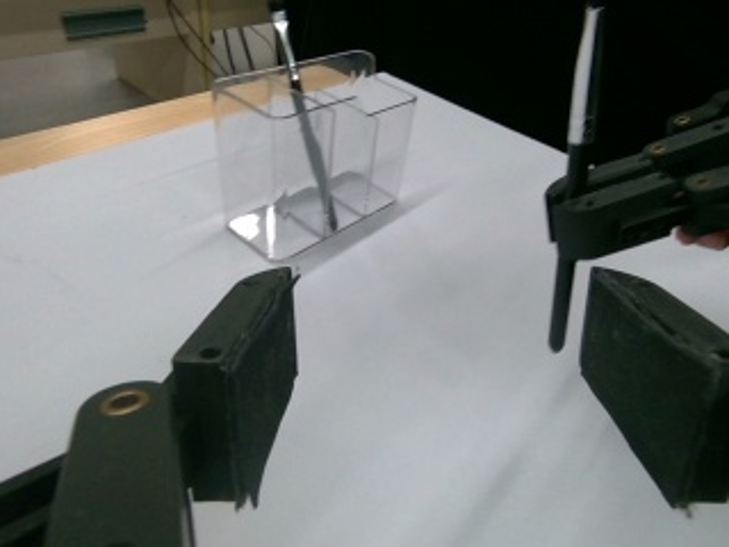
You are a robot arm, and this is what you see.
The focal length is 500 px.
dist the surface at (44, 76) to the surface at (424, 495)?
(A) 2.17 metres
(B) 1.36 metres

(A) 2.17 metres

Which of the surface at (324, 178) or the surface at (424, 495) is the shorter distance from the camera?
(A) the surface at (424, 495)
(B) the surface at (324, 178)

(A) the surface at (424, 495)

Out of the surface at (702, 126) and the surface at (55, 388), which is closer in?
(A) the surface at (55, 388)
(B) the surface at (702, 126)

(B) the surface at (702, 126)

